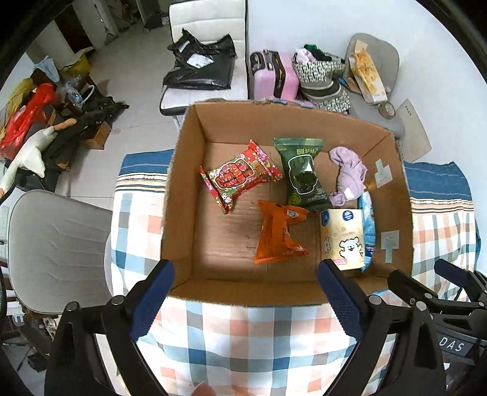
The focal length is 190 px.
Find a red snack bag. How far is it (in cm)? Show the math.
Pixel: (251, 168)
Opposite edges: (210, 192), (267, 155)
Apparent size = √((267 − 210)² + (192 − 155)²) = 68 px
True size ≈ 10.6 cm
Depth = focal length × true size / apparent size = 190 × 10.6 / 68 = 29.6 cm
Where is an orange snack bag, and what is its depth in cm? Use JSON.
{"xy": [276, 245], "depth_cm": 24.4}
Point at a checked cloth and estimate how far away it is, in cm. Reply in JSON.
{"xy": [242, 351], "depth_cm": 23.7}
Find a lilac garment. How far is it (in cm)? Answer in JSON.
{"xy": [350, 187], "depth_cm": 26.4}
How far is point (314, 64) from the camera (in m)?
0.60
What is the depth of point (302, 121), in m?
0.25
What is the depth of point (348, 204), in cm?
29.8
